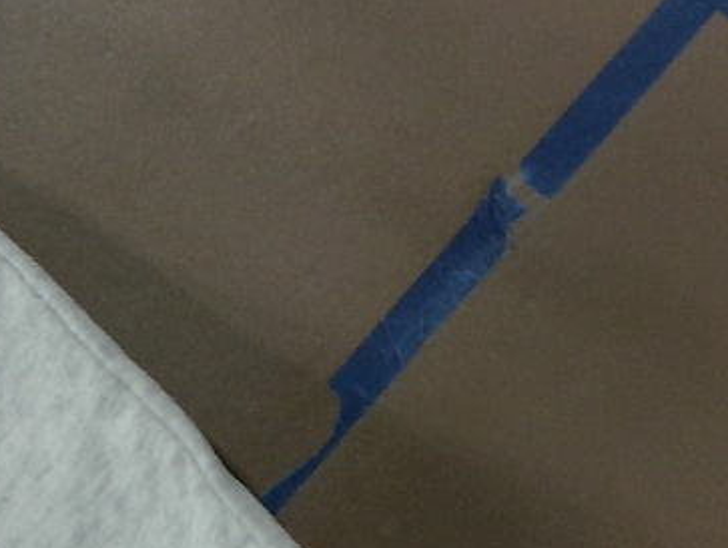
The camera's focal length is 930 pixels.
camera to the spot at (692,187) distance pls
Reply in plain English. The distance from the camera to the spot at (692,187) is 19.5 cm.
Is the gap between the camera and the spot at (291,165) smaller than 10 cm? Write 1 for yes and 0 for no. 0
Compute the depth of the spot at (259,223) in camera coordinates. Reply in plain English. In this image, the depth of the spot at (259,223) is roughly 20.0 cm.
